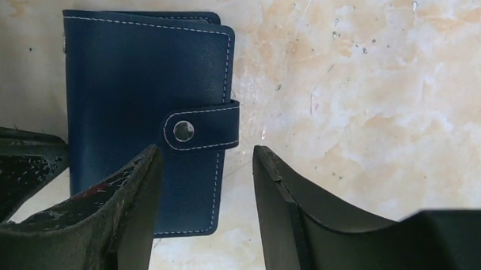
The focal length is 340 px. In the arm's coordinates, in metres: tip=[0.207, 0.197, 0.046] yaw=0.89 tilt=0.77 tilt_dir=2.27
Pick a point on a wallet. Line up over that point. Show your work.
Wallet: pixel (151, 58)
Spot straight below the gripper: (204, 144)
Offset right in the picture ≈ -0.024 m
Offset up in the picture ≈ 0.040 m
Picture right, in the arm's axes = (cos(yaw), sin(yaw)) = (cos(0.89), sin(0.89)) = (0.629, 0.777)
Picture up, in the arm's axes = (-sin(yaw), cos(yaw)) = (-0.777, 0.629)
Move = offset right * picture right + offset up * picture up = -0.024 * (0.629, 0.777) + 0.040 * (-0.777, 0.629) = (-0.046, 0.007) m
Target = tip + move = (0.207, 0.197) + (-0.046, 0.007) = (0.161, 0.204) m
Distance to move = sqrt((-0.046)^2 + 0.007^2) = 0.047 m
Lined up before moving (within 0.02 m)? 0.047 >= 0.02, so no
